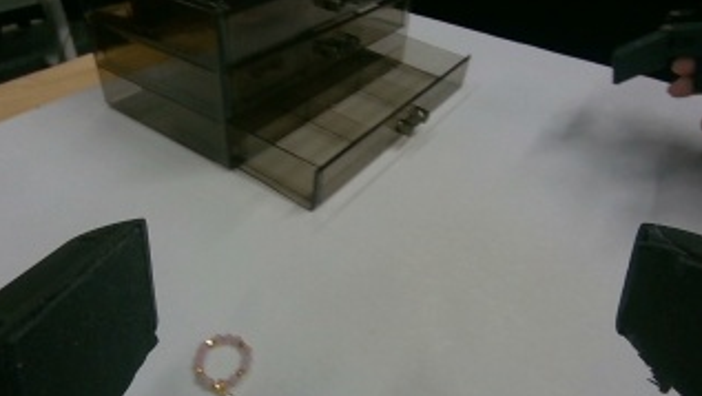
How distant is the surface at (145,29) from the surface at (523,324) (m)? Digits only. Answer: 0.279
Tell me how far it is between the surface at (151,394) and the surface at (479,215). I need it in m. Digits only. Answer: 0.213
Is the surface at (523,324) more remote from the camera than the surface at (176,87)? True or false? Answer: False
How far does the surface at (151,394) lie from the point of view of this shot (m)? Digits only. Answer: 0.197
